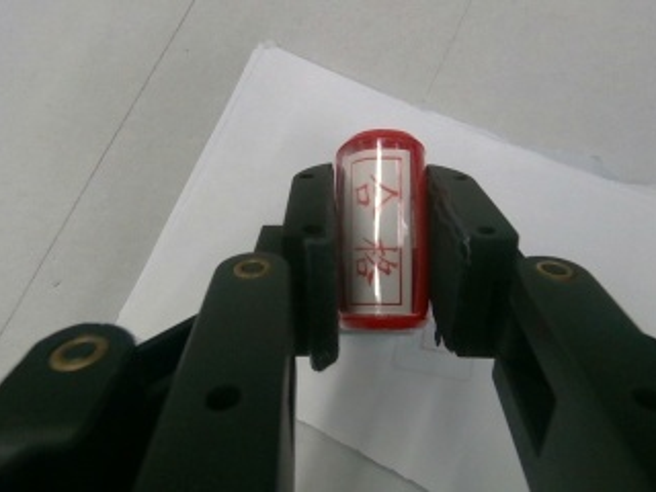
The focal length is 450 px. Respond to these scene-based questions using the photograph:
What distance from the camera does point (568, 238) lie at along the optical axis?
13.5 centimetres

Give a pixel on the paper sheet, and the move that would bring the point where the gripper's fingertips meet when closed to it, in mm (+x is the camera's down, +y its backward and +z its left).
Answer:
(548, 236), offset (2, -28, -59)

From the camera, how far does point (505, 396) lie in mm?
81

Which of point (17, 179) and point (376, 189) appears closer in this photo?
point (376, 189)

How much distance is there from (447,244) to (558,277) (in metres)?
0.022

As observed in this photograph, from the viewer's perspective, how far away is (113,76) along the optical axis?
0.521 feet

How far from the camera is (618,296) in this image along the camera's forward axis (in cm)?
13.1

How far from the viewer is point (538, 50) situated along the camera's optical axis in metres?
0.151

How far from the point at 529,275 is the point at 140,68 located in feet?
0.482

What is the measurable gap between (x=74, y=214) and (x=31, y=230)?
0.015 meters

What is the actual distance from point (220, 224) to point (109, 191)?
41 millimetres

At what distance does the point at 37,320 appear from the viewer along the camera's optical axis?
0.146m

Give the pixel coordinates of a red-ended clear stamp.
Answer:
(382, 232)

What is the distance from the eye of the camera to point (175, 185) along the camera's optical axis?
0.150 metres

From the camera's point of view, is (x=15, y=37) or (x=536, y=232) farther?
(x=15, y=37)

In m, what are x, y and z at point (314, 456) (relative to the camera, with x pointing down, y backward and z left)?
(0.063, -0.133, 0.004)

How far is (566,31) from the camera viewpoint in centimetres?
15.2

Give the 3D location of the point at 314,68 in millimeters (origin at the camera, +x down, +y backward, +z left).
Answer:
(-60, -152, 4)

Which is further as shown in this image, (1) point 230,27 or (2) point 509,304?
(1) point 230,27
